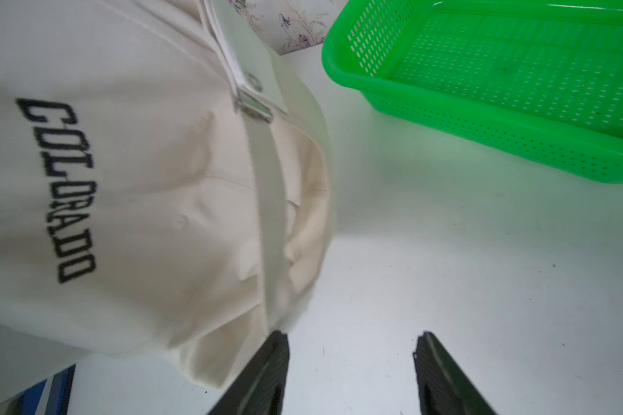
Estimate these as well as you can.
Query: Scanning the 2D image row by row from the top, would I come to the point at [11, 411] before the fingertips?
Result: No
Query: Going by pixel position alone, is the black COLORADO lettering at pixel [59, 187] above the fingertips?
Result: Yes
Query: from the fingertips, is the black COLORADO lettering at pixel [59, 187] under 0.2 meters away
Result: Yes
